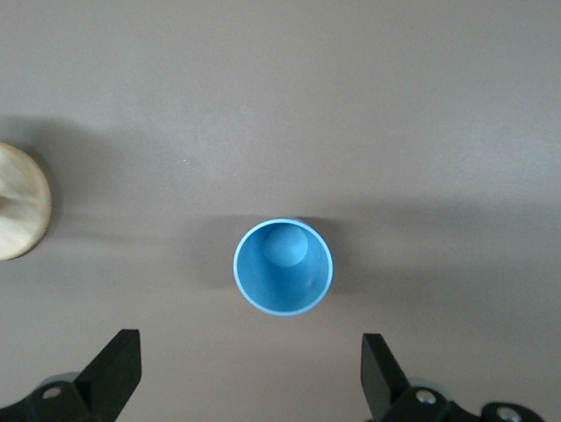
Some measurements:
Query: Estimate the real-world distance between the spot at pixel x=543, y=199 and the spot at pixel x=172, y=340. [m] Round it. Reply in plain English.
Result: Around 0.43 metres, point to point.
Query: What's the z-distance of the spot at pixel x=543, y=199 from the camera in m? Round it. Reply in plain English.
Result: Approximately 0.39 metres.
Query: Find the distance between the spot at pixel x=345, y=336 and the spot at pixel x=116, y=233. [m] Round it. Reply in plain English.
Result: Estimated: 0.28 metres.
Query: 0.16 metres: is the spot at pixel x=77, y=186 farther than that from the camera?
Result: Yes.
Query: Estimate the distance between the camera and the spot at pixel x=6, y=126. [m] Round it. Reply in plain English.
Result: Its depth is about 0.40 metres.
